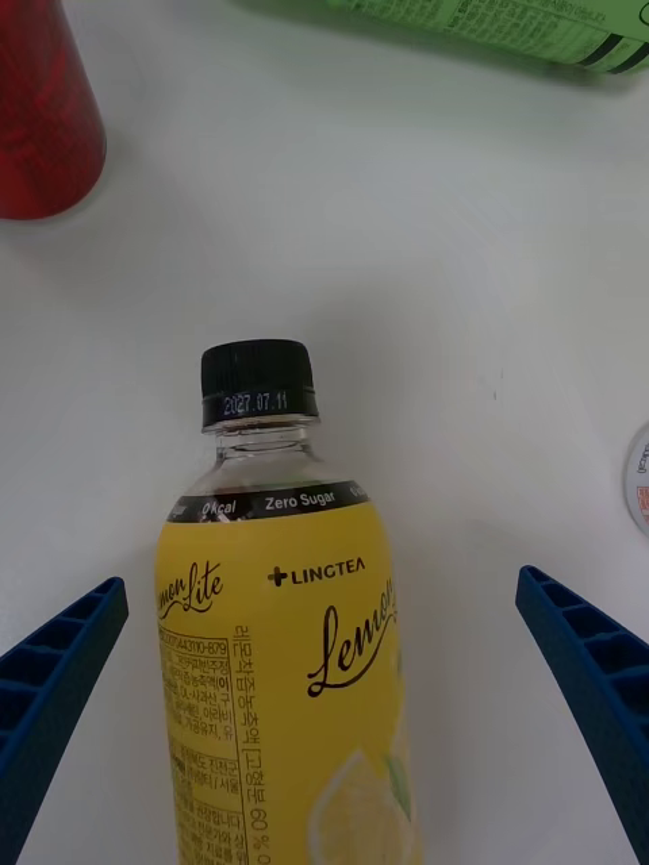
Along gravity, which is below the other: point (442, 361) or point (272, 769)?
point (442, 361)
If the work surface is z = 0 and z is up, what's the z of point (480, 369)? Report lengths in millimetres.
0
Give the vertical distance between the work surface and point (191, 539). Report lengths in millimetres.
54
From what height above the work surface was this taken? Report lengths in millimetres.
180
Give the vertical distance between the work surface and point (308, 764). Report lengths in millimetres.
65
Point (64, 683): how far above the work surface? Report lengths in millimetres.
62
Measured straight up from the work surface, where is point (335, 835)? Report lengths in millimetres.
65
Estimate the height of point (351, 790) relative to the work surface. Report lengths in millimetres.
64
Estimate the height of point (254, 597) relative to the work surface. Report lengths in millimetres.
63
